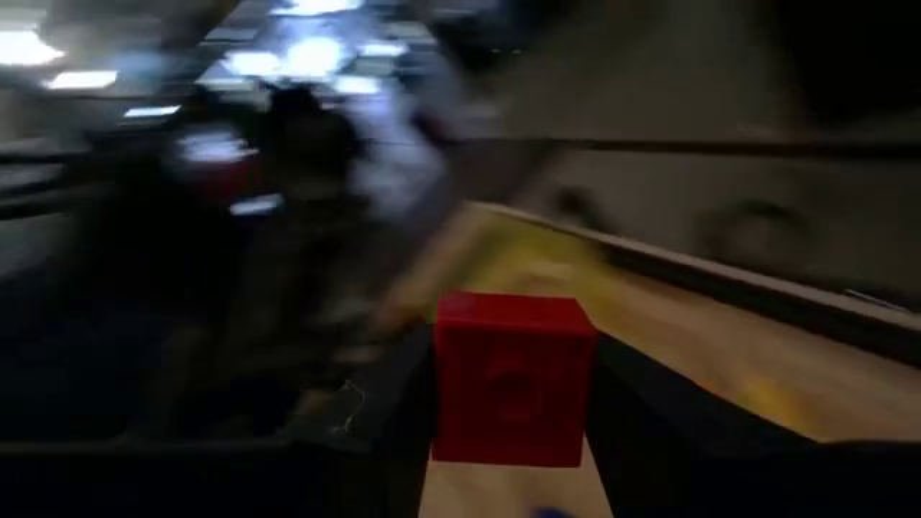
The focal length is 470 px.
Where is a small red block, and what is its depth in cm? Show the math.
Pixel: (513, 377)
Edges: (438, 375), (589, 385)
Apparent span = √((589 - 438)² + (385 - 375)²) = 151 px
Real span ≈ 2.9 cm
Distance from the camera = focal length × real span / apparent span = 470 × 2.9 / 151 = 9.0 cm
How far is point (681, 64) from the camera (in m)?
2.42
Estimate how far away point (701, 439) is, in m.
0.06
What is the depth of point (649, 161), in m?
2.09
